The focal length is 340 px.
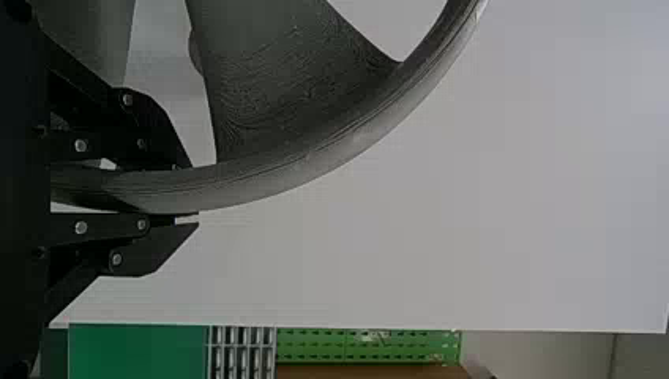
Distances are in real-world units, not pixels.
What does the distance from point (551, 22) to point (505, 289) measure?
13.05 inches

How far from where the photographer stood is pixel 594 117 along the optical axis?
42.3 cm

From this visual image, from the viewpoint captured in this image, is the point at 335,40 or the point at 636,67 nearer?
the point at 335,40

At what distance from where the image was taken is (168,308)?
0.381m

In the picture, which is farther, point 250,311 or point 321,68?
point 250,311

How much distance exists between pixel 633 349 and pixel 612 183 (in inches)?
68.65

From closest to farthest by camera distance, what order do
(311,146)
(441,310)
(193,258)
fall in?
(311,146)
(193,258)
(441,310)

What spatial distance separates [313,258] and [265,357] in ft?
2.939

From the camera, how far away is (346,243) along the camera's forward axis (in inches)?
15.71

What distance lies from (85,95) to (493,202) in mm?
416

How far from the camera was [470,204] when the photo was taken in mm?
413

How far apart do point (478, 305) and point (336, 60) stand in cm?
39.4

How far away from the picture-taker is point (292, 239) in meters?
0.391

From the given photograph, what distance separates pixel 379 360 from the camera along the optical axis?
134.7 centimetres

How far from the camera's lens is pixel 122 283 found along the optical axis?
1.221 feet

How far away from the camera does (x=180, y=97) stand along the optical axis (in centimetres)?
36.2

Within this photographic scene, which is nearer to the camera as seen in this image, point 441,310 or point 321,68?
point 321,68

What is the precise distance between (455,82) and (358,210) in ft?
0.615

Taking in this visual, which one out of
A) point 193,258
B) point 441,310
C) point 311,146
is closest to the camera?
point 311,146

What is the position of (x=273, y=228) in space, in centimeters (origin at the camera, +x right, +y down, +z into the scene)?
(-7.1, 4.0, 38.7)

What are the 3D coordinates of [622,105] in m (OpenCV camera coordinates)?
(0.363, -0.111, 0.427)

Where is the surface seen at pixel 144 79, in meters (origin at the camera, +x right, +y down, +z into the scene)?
(-0.202, -0.119, 0.356)

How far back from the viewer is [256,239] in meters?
0.386
